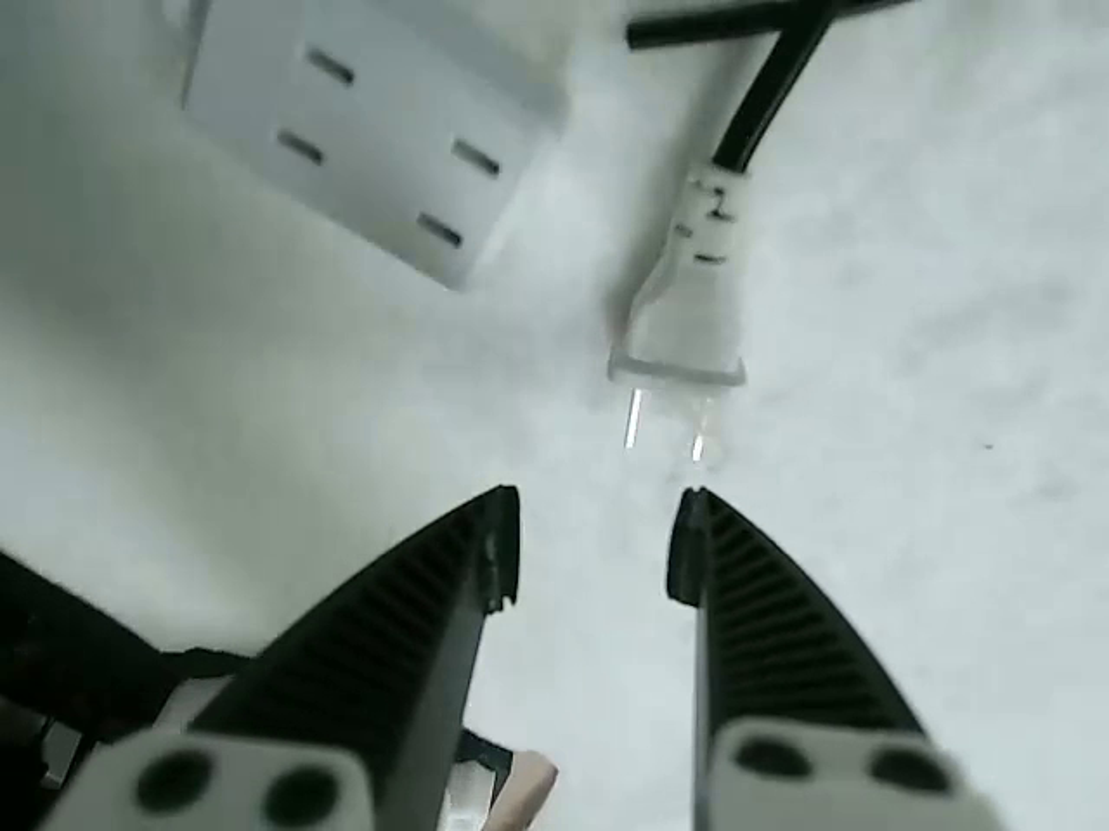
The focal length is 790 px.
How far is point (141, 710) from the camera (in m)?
0.227
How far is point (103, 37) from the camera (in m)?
0.121
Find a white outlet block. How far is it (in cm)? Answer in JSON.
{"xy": [387, 111], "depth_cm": 12.2}
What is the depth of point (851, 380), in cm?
14.3
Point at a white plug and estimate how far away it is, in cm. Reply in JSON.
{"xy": [680, 347], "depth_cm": 14.2}
